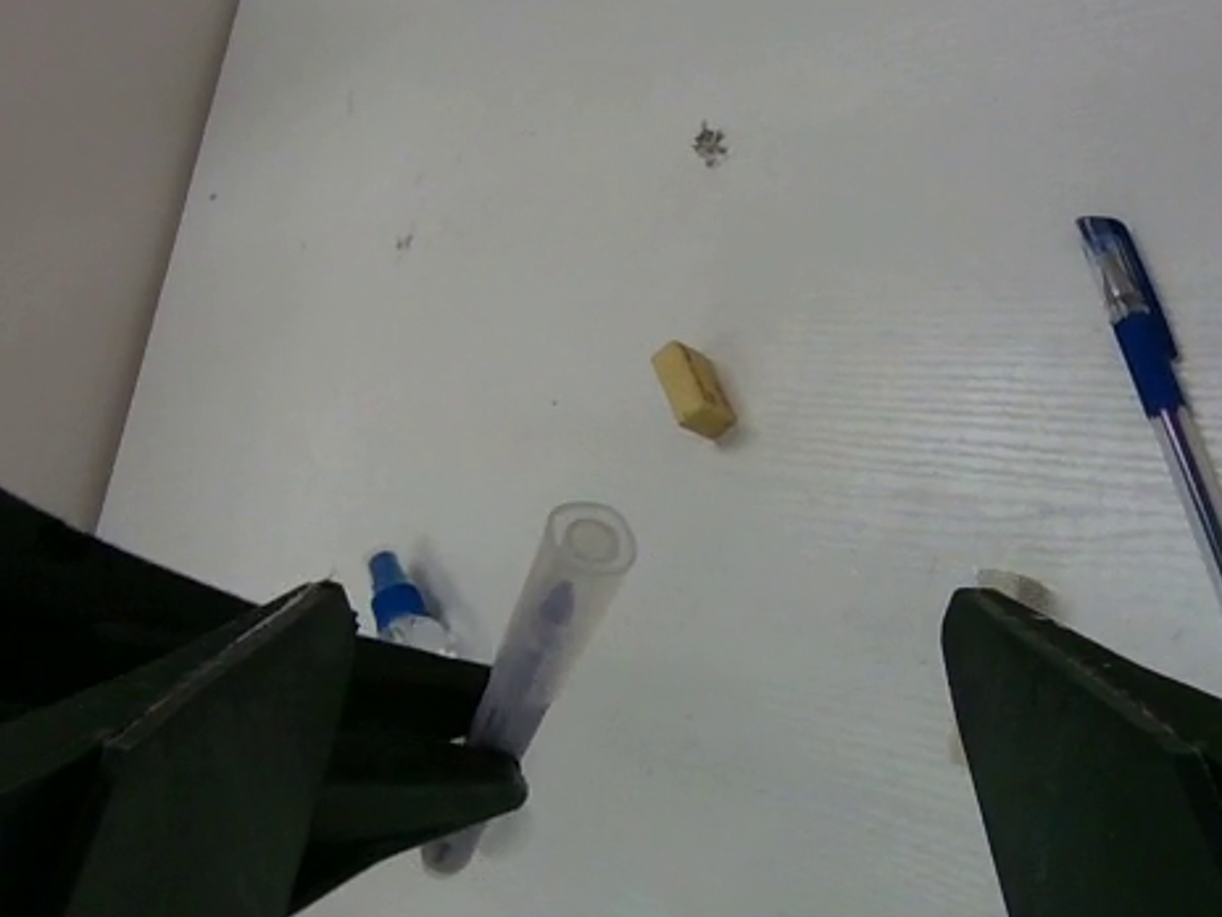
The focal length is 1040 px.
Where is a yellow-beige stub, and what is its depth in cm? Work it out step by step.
Position in the image: (693, 388)
Opposite edges: (671, 340), (716, 438)
Apparent span = √((716 − 671)² + (438 − 340)²) = 108 px
Actual span ≈ 3.9 cm
Depth = focal length × actual span / apparent span = 1040 × 3.9 / 108 = 37.6 cm
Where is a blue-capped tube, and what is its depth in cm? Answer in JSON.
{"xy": [401, 599], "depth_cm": 44.6}
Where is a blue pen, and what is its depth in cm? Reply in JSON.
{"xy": [1178, 457], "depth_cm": 27.6}
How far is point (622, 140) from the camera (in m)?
0.455
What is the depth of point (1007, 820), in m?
0.122
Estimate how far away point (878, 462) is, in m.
0.337
